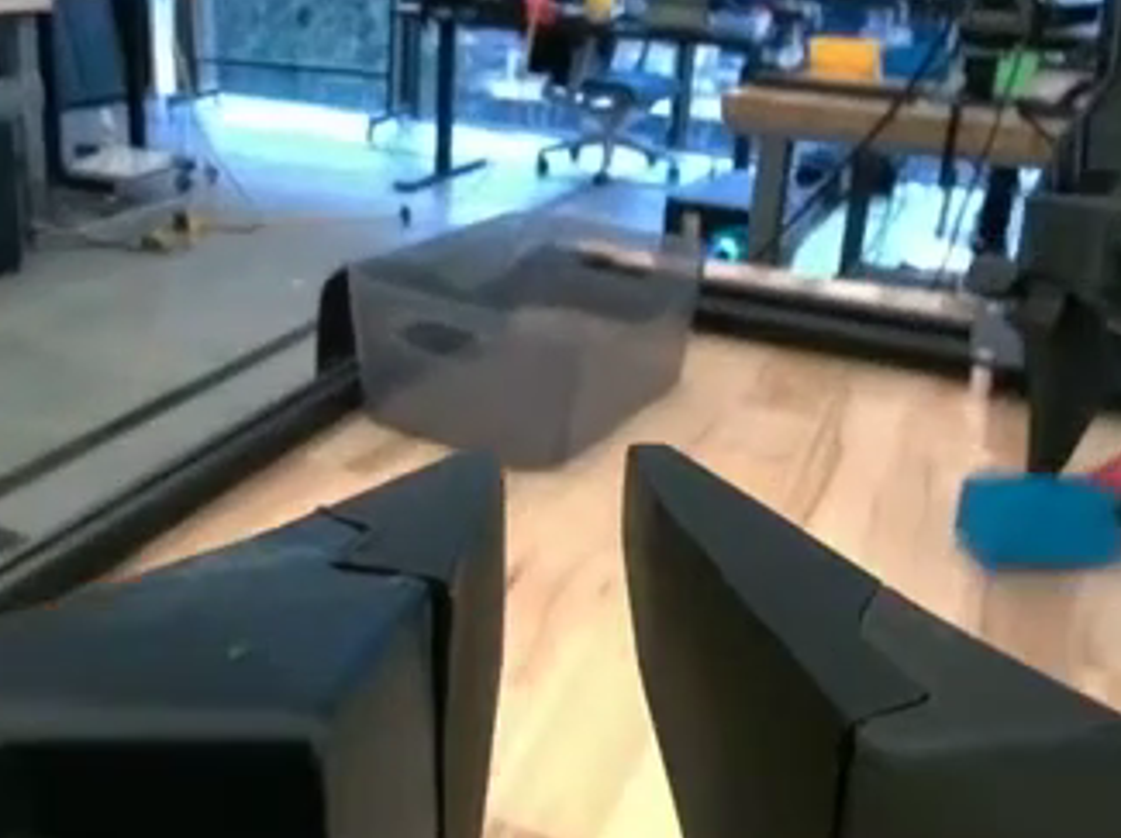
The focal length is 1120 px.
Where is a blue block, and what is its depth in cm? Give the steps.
Position in the image: (1039, 519)
Edges: (957, 522), (1119, 522)
Span in pixels = 1119 - 957 = 162 px
Real span: about 6.9 cm
Distance from the camera = focal length * real span / span in pixels = 1120 * 6.9 / 162 = 47.7 cm
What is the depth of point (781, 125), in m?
2.016
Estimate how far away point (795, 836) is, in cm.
6.4
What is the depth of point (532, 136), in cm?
505.6
